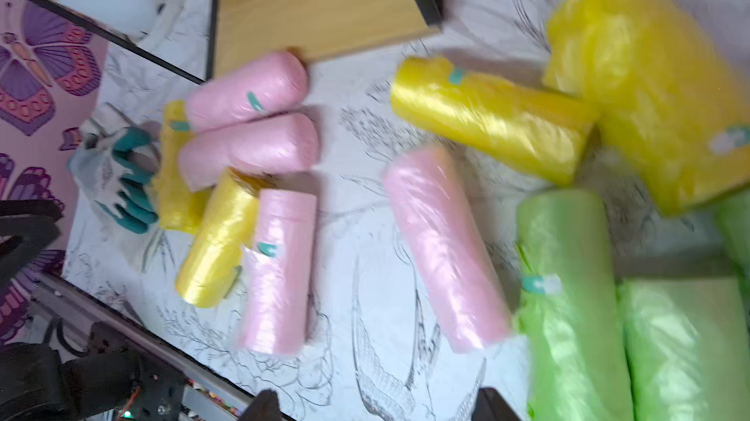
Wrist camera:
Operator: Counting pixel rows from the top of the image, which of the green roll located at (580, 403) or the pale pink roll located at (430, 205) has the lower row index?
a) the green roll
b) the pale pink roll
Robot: b)
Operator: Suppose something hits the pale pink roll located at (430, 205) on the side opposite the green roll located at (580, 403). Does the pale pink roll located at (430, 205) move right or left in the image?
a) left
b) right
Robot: b)
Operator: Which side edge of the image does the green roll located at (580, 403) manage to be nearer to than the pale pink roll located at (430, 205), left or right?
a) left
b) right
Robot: b)
